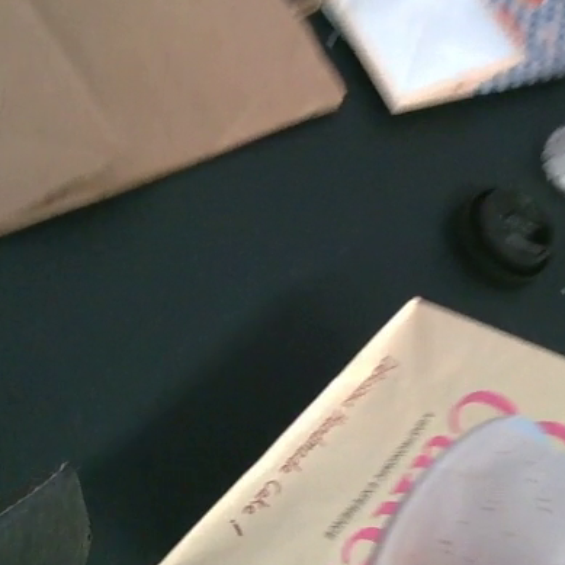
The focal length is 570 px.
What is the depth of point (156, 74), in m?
0.416
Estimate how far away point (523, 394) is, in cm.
28.1
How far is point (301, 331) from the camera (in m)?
0.399
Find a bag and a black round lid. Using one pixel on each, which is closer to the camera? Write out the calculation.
Bag: at (41, 86), depth ≈ 36.0 cm
Black round lid: at (506, 231), depth ≈ 46.1 cm
Comparison: 36.0 < 46.1
Closer: bag
